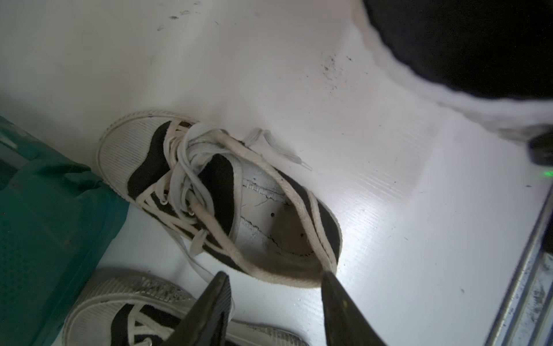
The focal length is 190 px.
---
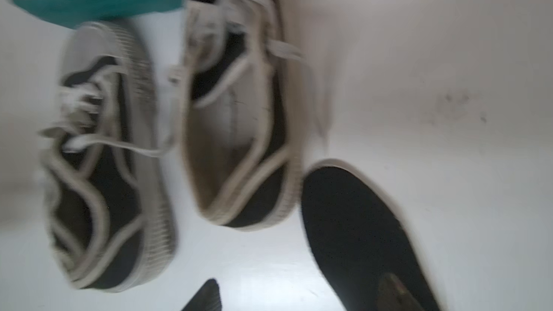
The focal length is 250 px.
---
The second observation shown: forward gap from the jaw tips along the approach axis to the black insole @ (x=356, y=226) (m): 0.107
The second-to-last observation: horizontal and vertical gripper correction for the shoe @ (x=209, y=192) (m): 0.051 to the left, 0.009 up
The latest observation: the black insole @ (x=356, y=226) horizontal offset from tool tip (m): 0.055 to the right
